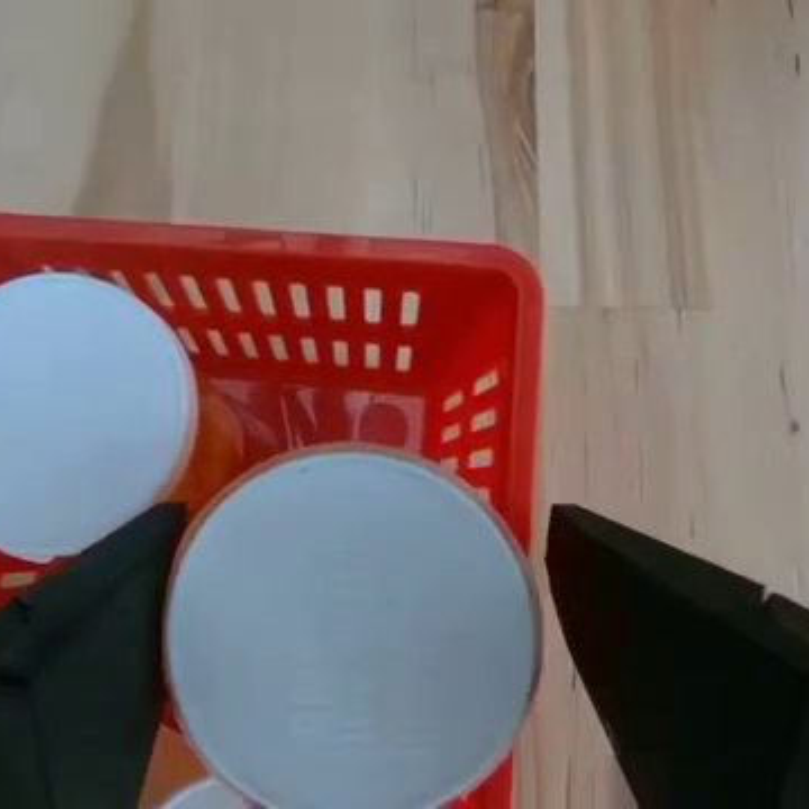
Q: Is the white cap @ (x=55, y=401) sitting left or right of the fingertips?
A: Left.
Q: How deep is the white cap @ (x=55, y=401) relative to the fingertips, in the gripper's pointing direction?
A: 1.1 cm.
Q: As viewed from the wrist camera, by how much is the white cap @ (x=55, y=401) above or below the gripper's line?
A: 1.7 cm up.
